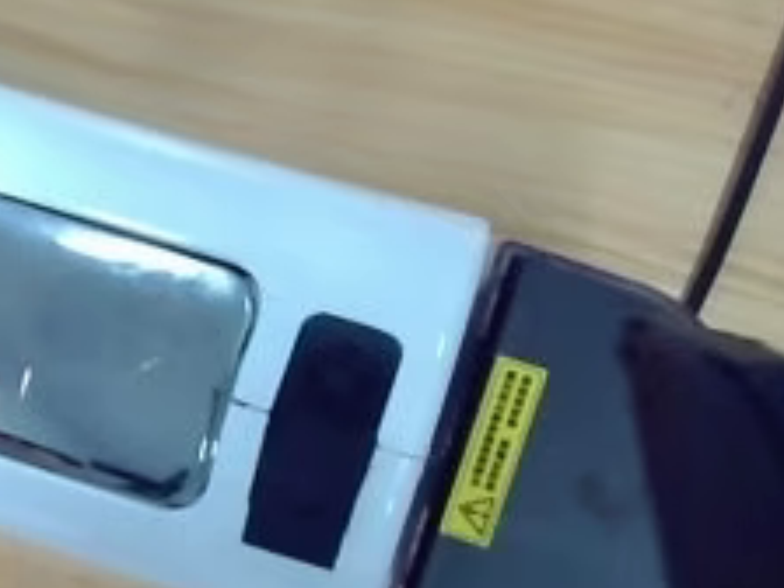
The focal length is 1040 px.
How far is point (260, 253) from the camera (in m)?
0.205
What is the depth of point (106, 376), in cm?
20.4
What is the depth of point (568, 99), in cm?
40.7
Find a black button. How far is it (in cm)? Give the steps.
Location: (323, 435)
Edge pixels: (280, 555), (358, 323)
Apparent span = √((358 − 280)² + (555 − 323)²) = 245 px
True span ≈ 4.8 cm
Distance = focal length × true span / apparent span = 1040 × 4.8 / 245 = 20.4 cm
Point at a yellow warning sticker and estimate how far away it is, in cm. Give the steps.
Location: (488, 470)
Edge pixels: (464, 542), (524, 362)
Apparent span = √((524 − 464)² + (542 − 362)²) = 190 px
True span ≈ 4.5 cm
Distance = focal length × true span / apparent span = 1040 × 4.5 / 190 = 24.6 cm
